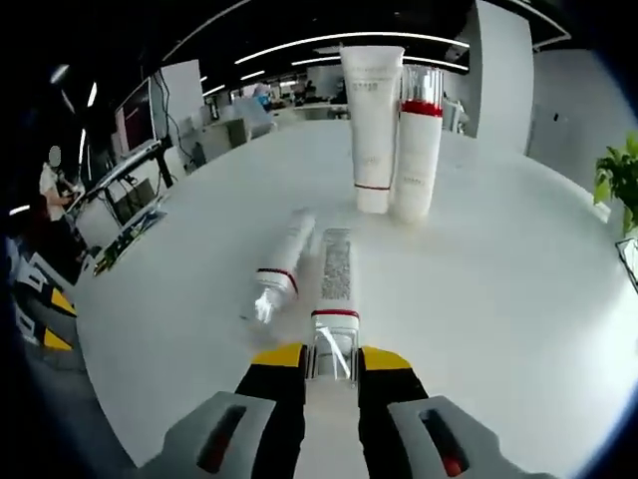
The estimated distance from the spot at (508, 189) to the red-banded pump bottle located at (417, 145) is 32.2 cm.
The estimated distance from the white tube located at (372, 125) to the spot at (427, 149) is 5.4 cm.
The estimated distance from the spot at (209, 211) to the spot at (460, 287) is 33.4 cm.
